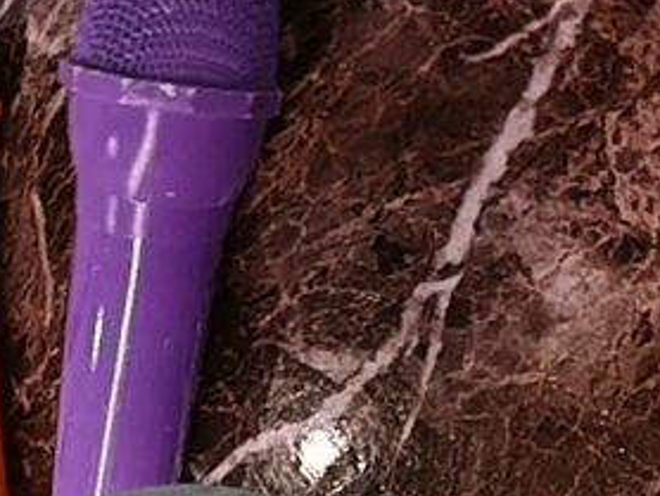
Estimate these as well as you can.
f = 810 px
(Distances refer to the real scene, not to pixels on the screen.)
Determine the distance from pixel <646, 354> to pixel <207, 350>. About 4.3 inches.
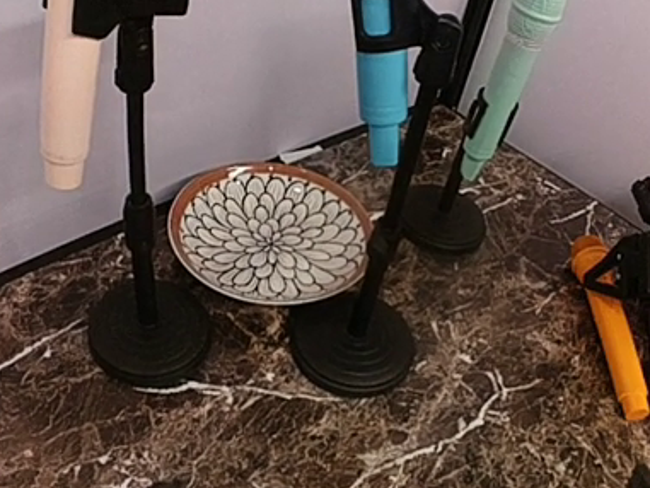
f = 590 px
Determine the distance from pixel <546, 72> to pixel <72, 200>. About 27.4 inches.
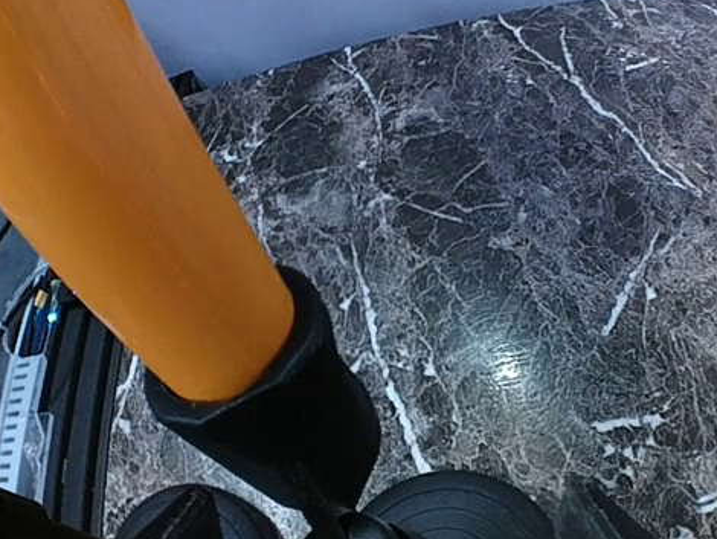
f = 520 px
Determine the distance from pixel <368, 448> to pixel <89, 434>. About 11.2 inches.
